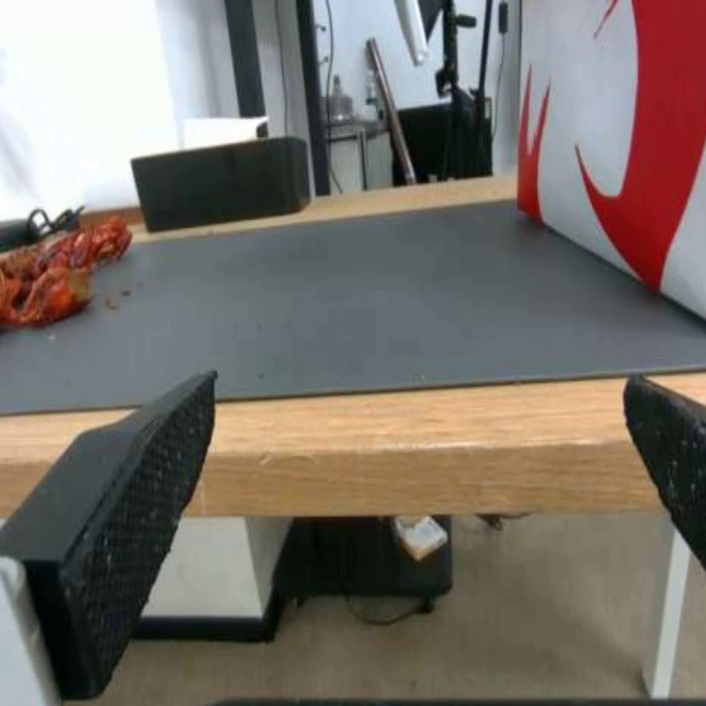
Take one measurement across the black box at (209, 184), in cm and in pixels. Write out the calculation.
True size ≈ 23.7 cm
Edge pixels: (138, 194), (308, 172)
Size in pixels = √((308 − 138)² + (194 − 172)²) = 171 px
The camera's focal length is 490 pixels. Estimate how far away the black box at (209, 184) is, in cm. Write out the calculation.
Distance from the camera = focal length × true size / size in pixels = 490 × 23.7 / 171 = 67.9 cm
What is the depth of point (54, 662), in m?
0.071
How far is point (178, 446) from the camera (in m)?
0.102
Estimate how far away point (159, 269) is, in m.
0.464
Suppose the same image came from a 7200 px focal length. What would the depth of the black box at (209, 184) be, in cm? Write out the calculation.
Distance from the camera = focal length × true size / size in pixels = 7200 × 23.7 / 171 = 997.9 cm
